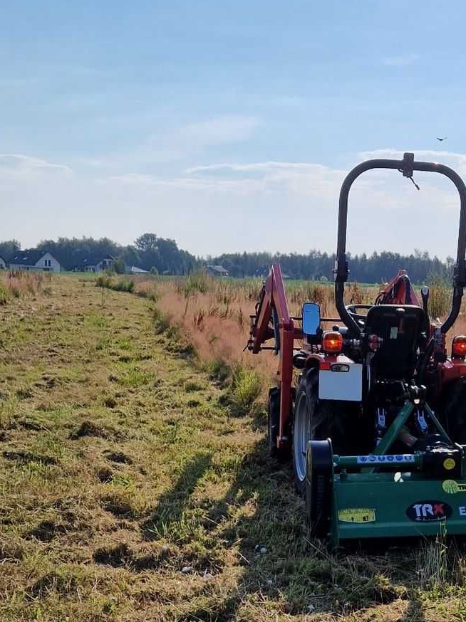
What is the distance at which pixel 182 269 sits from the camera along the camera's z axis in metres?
77.4

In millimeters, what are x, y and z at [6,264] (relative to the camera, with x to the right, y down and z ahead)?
(-20750, -3726, 78735)

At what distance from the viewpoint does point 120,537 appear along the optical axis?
4.66m

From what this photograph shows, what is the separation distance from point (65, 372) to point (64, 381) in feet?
1.90

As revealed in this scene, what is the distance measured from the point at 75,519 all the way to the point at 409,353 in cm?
243

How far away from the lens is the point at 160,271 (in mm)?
77159

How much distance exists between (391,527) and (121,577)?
1513 millimetres

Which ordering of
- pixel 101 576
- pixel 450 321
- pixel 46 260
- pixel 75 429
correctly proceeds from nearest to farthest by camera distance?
pixel 101 576 < pixel 450 321 < pixel 75 429 < pixel 46 260

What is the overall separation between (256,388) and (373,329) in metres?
3.86

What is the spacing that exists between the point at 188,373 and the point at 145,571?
6.91 meters

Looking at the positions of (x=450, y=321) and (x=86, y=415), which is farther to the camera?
(x=86, y=415)

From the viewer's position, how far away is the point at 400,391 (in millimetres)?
5111

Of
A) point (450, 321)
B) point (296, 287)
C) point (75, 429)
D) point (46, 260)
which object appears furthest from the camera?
point (46, 260)

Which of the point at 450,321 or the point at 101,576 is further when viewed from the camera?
the point at 450,321

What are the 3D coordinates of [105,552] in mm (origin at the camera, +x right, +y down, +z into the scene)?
(-746, 1402, 4464)

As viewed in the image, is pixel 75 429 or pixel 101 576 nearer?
pixel 101 576

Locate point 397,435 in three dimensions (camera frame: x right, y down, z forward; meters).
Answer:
(1.08, 0.81, 4.98)

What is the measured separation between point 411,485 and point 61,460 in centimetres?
314

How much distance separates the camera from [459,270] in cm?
522

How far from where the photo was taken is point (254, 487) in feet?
19.0

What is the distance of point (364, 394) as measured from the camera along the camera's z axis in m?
5.15

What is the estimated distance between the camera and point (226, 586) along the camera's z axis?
12.9 ft

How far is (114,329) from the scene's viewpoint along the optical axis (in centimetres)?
1671
